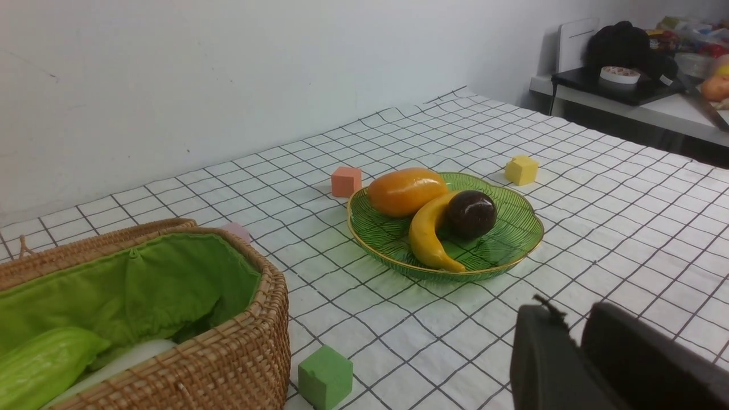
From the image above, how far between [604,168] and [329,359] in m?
0.604

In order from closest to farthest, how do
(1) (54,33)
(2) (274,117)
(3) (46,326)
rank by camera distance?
(3) (46,326) → (1) (54,33) → (2) (274,117)

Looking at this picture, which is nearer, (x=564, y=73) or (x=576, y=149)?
(x=576, y=149)

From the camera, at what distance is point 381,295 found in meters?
0.554

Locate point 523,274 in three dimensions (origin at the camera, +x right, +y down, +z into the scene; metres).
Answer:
(0.177, 0.072, 0.588)

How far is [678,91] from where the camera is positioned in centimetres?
117.1

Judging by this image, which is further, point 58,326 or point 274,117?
point 274,117

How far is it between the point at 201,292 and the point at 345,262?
0.187m

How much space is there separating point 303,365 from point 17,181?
1.656 feet

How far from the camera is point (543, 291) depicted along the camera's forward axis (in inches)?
22.14

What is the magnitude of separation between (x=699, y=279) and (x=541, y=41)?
82.6 cm

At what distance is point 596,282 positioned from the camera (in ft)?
1.897

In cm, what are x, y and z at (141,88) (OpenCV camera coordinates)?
(-31.3, -16.9, 71.3)

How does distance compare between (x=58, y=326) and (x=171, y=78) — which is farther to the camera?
(x=171, y=78)

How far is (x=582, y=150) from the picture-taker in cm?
89.3

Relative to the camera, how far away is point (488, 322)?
52.1 centimetres

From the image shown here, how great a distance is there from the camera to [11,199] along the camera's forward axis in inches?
26.78

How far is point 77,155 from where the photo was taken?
0.704 meters

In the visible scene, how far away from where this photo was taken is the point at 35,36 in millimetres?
614

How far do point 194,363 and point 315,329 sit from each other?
0.190 m

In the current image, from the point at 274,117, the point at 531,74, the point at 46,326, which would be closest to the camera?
the point at 46,326

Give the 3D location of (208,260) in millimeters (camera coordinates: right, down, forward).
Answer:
(-141, 44, 455)

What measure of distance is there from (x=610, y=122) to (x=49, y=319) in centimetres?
118.8
